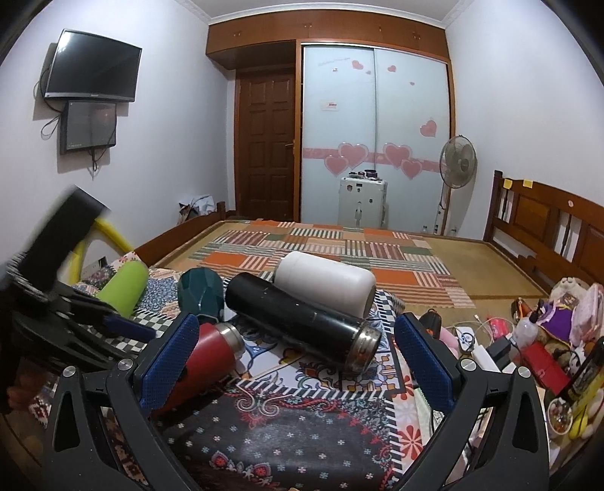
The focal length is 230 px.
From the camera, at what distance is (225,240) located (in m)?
1.187

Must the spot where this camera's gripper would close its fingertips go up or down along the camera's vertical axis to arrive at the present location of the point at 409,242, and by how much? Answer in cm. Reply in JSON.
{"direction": "up", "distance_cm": 8.2}

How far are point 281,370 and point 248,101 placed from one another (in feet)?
9.997

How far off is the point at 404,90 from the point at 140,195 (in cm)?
244.4

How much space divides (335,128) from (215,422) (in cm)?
224.8

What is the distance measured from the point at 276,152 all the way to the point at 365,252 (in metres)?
2.067

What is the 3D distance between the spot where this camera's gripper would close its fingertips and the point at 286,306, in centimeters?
13.9

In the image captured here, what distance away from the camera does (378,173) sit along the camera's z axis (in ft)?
6.620

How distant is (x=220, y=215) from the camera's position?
4.986 ft

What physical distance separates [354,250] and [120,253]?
148.5 cm

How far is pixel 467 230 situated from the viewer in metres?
1.599

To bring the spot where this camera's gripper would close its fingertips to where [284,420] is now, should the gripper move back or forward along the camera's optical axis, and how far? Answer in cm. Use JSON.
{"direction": "forward", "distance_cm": 4.9}

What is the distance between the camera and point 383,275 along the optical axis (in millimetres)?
853

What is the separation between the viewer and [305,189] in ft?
7.277

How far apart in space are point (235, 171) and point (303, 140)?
116.2 cm

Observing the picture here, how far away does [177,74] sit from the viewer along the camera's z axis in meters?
1.454

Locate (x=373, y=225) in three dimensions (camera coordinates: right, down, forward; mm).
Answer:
(638, -201, 1822)

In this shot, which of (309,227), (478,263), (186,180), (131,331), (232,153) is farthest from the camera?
(232,153)

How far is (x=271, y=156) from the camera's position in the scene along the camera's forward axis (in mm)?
2691

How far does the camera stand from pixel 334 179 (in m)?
2.130

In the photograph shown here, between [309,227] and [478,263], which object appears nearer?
[478,263]

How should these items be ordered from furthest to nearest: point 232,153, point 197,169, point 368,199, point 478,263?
point 232,153 → point 197,169 → point 368,199 → point 478,263

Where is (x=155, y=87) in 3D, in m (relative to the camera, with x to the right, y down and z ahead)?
(-1.103, -1.286, 1.255)

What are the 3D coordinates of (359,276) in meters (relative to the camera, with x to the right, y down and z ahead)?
(0.081, 0.033, 0.288)

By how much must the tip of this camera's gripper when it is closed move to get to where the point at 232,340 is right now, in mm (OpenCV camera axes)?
(-66, 56, 94)

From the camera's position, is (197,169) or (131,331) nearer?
(131,331)
